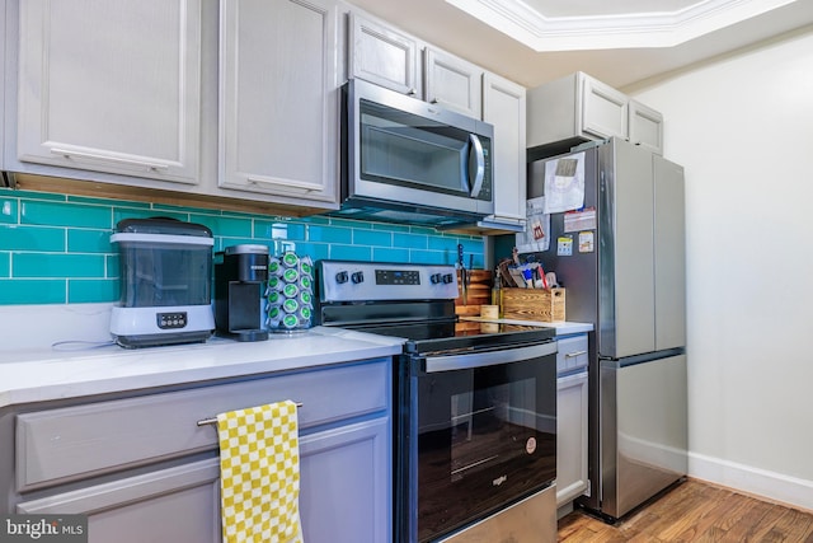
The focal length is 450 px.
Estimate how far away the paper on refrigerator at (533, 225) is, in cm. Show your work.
Endpoints: (533, 198), (533, 253)
Real span ≈ 30.0 cm
Span in pixels = 253 - 198 = 55 px
Depth = focal length * real span / span in pixels = 450 * 30.0 / 55 = 245.5 cm
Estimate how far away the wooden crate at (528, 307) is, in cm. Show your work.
Endpoints: (499, 305), (565, 305)
Real span ≈ 33.8 cm
Span in pixels = 565 - 499 = 66 px
Depth = focal length * real span / span in pixels = 450 * 33.8 / 66 = 230.5 cm
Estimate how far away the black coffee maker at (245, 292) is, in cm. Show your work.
Endpoints: (241, 244), (241, 341)
Real span ≈ 32.9 cm
Span in pixels = 341 - 244 = 97 px
Depth = focal length * real span / span in pixels = 450 * 32.9 / 97 = 152.6 cm
